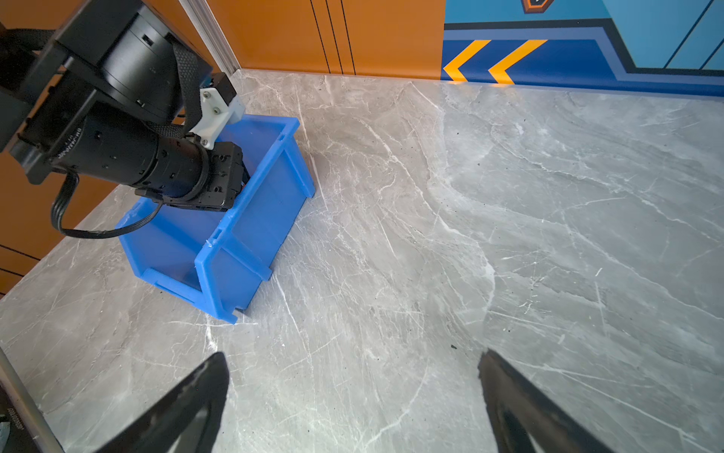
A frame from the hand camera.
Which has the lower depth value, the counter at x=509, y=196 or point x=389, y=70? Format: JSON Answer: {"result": "counter at x=509, y=196"}
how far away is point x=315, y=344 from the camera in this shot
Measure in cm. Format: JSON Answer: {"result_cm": 29.3}
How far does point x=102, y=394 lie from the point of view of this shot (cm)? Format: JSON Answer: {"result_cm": 31.7}
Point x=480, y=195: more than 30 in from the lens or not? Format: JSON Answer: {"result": false}
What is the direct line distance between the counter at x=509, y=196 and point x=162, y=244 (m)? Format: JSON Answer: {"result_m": 0.460}
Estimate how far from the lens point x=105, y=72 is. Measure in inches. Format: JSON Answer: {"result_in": 6.3}
